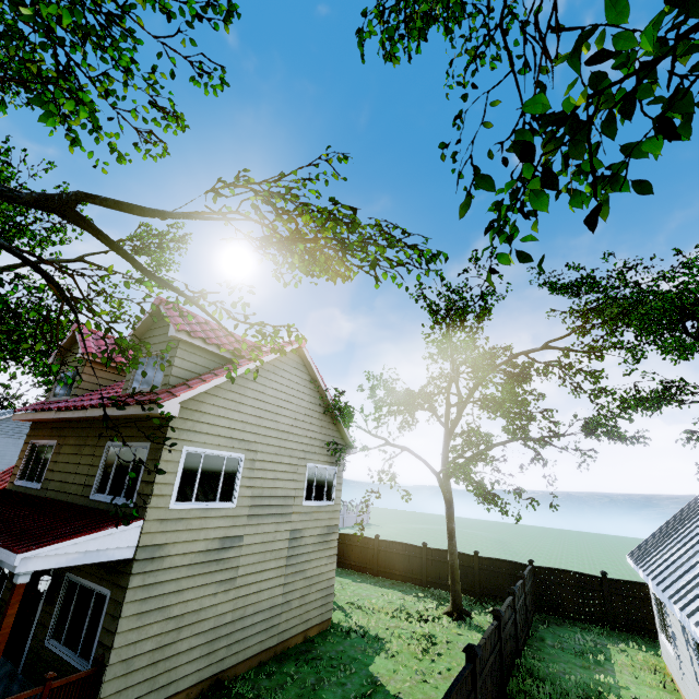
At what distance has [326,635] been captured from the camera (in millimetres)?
11836

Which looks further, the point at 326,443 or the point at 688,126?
the point at 326,443

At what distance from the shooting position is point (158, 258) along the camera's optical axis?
861 inches

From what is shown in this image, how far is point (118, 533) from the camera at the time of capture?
7.08m

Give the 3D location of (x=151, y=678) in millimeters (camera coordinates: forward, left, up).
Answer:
(7277, 4128, -6857)

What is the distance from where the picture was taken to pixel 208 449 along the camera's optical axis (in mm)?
9055

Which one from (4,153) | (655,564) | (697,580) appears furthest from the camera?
(4,153)

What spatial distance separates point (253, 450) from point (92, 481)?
4.07m

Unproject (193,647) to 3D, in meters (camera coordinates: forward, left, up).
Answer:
(8.13, 3.62, -6.93)

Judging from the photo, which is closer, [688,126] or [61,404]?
[688,126]

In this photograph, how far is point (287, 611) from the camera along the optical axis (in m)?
10.8

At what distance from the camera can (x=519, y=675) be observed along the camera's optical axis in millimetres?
9516

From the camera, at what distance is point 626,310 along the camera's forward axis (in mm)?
11227

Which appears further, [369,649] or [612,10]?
[369,649]

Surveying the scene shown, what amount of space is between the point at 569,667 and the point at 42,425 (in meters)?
18.7

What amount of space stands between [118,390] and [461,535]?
1636 inches

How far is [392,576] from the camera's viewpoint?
19.4m

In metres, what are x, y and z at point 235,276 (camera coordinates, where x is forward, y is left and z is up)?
(6.68, 2.18, 1.39)

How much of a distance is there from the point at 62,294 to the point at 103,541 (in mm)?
4895

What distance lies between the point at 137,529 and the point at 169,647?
2802 mm

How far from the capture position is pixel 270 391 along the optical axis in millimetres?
11266

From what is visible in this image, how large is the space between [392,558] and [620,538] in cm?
5637

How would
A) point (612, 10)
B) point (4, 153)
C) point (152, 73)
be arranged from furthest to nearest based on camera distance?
point (4, 153) → point (152, 73) → point (612, 10)
